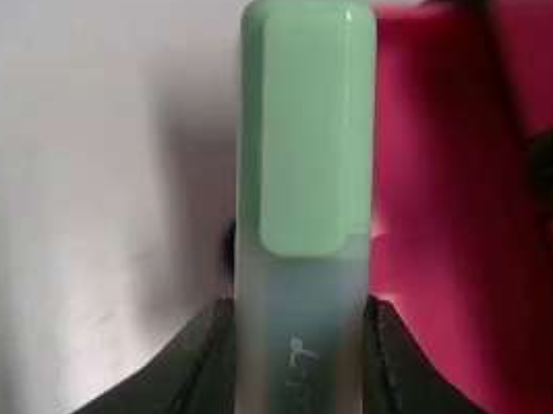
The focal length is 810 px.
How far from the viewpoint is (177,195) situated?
0.367m

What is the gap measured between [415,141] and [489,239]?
49 millimetres

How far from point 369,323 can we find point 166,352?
0.115ft

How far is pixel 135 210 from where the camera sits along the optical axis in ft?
1.177

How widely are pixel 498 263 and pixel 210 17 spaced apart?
7.28 inches

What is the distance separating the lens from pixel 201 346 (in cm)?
11.7

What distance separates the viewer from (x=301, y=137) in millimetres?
132

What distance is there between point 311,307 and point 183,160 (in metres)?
0.246

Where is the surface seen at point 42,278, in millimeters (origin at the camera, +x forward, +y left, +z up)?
(337, 95, -29)

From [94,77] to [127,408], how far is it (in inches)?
11.57

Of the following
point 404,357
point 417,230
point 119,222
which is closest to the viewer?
point 404,357

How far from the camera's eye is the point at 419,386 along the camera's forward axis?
0.325ft

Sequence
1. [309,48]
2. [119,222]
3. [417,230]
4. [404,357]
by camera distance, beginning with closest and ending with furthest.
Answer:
[404,357], [309,48], [417,230], [119,222]

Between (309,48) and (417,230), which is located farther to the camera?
(417,230)

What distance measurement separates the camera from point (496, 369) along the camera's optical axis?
0.300 meters

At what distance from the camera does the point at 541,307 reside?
309mm

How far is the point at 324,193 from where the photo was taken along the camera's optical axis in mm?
132

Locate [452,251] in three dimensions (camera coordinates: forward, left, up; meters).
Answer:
(0.310, -0.068, -0.017)

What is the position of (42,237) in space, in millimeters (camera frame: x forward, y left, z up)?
(342, 96, -13)

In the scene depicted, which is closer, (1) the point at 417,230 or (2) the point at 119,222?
(1) the point at 417,230

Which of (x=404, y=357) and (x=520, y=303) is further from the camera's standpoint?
(x=520, y=303)

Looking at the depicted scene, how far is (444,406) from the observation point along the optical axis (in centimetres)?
9.3

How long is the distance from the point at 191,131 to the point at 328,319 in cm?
25.4
